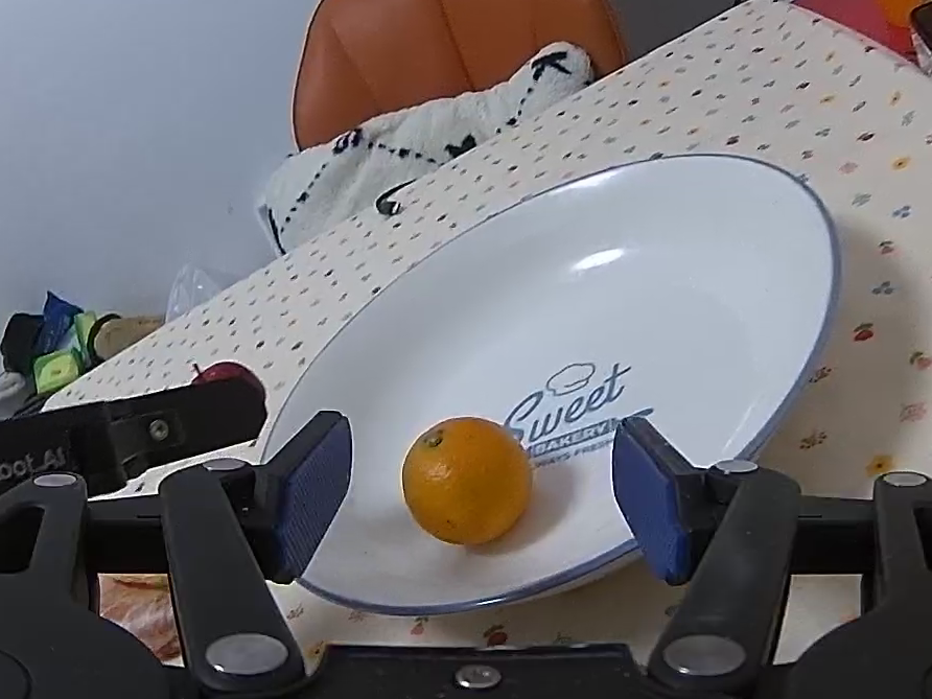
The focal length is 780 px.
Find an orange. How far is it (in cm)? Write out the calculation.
Position in the image: (467, 479)
Opposite edges: (400, 483), (534, 483)
Apparent size = 534 − 400 = 134 px
Actual size ≈ 3.9 cm
Depth = focal length × actual size ÷ apparent size = 780 × 3.9 ÷ 134 = 22.7 cm
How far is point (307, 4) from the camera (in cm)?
170.5
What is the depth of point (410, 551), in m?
0.23
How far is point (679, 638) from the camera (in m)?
0.06
